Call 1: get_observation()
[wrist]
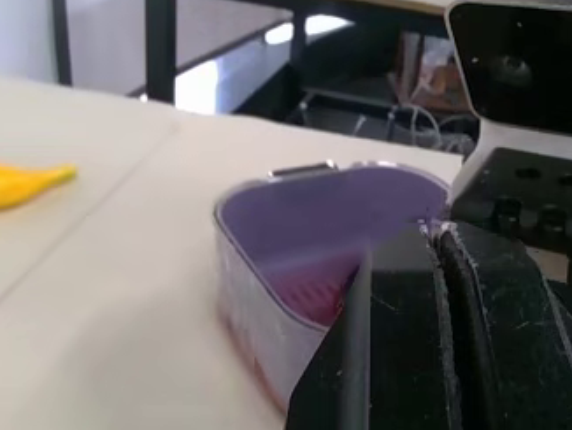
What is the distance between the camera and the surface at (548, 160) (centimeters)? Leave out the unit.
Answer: 15.6
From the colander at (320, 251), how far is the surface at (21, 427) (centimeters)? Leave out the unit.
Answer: 19.6
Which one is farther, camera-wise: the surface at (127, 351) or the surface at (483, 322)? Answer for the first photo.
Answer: surface at (127, 351)
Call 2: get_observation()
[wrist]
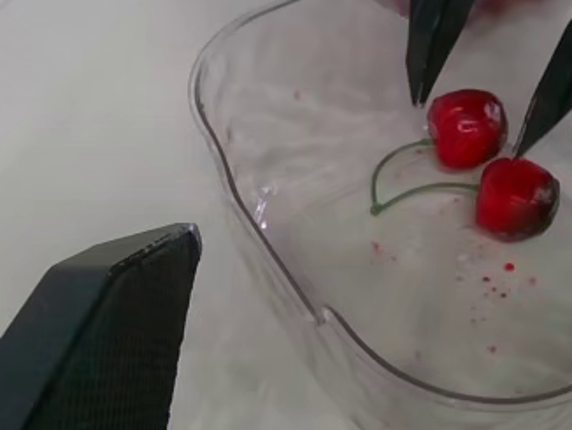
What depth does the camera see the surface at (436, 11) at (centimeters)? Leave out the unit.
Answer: 23.8
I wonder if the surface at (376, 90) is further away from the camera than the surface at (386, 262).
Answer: Yes.
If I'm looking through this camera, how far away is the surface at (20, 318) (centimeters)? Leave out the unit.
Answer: 7.1
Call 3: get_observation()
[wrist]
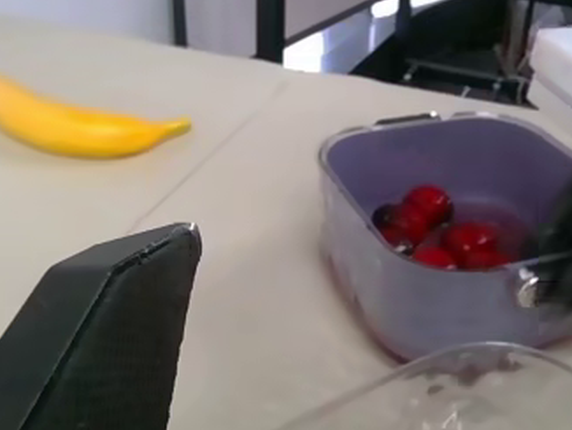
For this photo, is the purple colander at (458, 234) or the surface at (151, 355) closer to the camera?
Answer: surface at (151, 355)
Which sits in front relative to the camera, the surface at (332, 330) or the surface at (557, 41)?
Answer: surface at (557, 41)
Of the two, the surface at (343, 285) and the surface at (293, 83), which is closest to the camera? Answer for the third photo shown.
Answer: surface at (343, 285)
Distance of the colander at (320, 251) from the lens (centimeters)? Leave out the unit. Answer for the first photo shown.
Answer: 44.8
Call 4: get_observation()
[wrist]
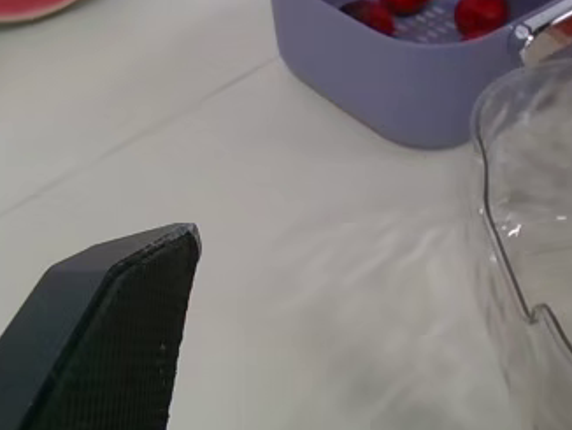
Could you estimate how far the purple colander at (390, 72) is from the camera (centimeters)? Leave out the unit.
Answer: 30.7
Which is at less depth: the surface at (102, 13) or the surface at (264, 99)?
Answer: surface at (264, 99)
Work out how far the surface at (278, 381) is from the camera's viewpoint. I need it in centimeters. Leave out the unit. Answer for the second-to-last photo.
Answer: 33.8
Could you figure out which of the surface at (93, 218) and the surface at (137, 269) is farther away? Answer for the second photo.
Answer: surface at (93, 218)
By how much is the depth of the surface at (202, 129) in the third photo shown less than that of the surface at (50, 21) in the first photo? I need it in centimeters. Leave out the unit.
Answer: 58.1
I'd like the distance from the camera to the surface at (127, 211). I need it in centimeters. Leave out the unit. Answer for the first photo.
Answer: 51.4
